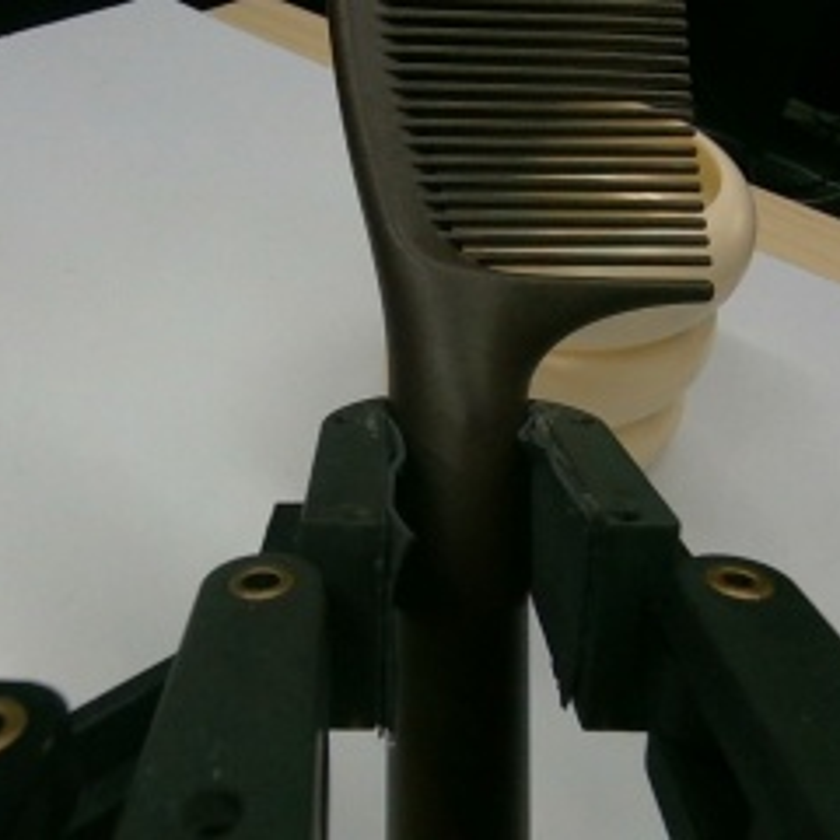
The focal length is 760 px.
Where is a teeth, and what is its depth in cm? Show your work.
Pixel: (540, 82)
Edge pixels: (411, 148), (689, 119)
Size in the image = sqrt((689 - 411)**2 + (148 - 119)**2) = 280 px
Actual size ~ 3.3 cm
Distance = focal length * actual size / size in the image = 760 * 3.3 / 280 = 9.0 cm
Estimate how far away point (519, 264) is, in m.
0.085
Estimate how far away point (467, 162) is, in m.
0.086
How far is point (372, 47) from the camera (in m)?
0.088
